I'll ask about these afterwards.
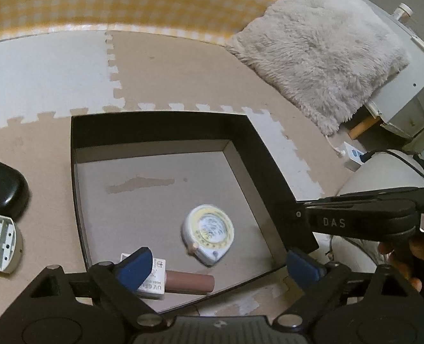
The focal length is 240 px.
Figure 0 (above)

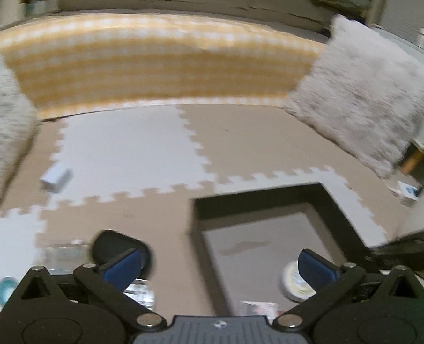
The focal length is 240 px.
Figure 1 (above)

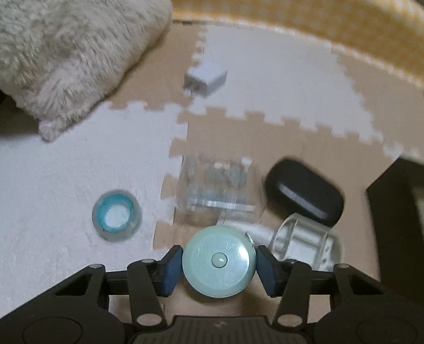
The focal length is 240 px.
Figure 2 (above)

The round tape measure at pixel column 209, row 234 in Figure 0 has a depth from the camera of 225 millimeters.
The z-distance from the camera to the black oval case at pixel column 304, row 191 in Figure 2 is 193 millimeters.
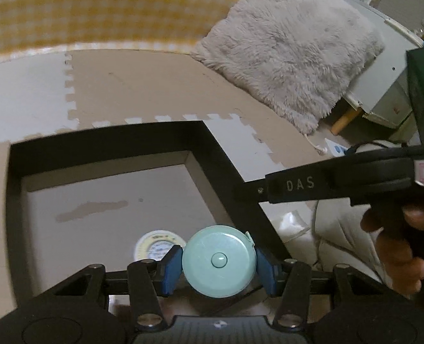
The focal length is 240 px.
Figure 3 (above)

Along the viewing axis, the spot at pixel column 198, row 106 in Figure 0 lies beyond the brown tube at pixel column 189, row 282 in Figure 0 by 190 millimeters.
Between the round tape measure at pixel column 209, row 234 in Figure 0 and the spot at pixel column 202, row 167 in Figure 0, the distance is 97 millimeters.
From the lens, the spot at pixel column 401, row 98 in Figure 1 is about 432 millimeters away.
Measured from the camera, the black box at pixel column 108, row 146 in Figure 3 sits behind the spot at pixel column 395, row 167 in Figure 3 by 131 millimeters.
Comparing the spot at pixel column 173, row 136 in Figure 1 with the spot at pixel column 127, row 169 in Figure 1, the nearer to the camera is the spot at pixel column 127, row 169 in Figure 1.
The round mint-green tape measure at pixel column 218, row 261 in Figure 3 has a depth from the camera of 129 millimeters.
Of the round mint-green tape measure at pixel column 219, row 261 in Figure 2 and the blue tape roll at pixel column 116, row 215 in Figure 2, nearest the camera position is the round mint-green tape measure.
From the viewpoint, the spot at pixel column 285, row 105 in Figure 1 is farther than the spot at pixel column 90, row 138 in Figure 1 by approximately 230 millimeters.
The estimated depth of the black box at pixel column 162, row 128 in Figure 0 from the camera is 251 millimeters.
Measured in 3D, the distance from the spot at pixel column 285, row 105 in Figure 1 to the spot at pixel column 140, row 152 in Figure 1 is 461 millimeters.
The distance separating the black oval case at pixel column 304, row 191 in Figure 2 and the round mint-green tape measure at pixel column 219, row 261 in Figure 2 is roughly 105 millimeters.
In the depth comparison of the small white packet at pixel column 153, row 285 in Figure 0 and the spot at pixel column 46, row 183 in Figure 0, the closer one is the small white packet at pixel column 153, row 285 in Figure 0.
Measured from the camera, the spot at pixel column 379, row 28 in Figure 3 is 406 millimeters away.
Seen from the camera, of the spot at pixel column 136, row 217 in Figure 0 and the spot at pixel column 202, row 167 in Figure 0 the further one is the spot at pixel column 202, row 167 in Figure 0.
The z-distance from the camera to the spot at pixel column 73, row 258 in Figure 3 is 173 millimeters.
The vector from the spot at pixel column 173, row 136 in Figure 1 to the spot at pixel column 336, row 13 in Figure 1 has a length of 2119 millimeters.
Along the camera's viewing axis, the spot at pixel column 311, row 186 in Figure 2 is 197 millimeters out.
